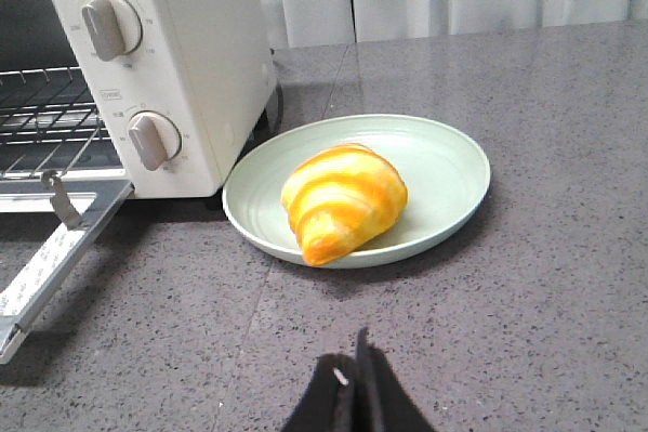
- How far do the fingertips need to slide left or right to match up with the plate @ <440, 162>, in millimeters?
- 73 mm right
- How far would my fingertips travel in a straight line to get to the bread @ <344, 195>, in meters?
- 0.211 m
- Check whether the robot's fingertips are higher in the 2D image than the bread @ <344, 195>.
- no
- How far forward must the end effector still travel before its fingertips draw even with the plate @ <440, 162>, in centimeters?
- 32.5 cm
